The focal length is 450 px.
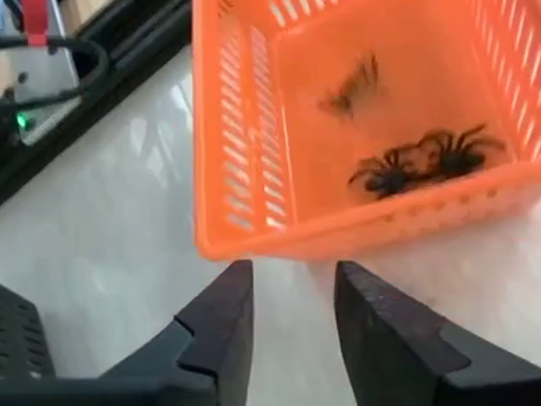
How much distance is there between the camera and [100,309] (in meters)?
0.226

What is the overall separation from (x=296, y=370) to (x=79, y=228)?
6.15 inches

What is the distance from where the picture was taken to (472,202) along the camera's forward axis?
0.413ft

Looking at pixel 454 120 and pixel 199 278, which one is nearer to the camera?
pixel 454 120

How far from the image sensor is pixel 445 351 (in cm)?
6.6

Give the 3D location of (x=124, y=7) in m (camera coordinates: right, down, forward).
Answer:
(-0.095, -0.127, 0.293)

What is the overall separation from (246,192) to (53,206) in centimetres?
16.7

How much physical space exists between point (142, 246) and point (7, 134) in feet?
0.447

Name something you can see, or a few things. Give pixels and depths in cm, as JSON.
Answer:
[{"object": "orange basket", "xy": [404, 102], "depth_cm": 18.8}]

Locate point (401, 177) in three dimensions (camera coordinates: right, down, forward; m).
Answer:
(0.050, -0.010, 0.175)

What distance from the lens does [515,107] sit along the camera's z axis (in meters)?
0.155

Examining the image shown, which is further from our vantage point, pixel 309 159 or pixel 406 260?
pixel 309 159

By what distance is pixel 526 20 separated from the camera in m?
0.130

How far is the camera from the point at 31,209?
28.7 centimetres

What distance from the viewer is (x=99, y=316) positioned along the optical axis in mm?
225

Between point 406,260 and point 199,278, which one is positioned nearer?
point 406,260

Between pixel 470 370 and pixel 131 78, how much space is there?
0.264m

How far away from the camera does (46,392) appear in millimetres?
34
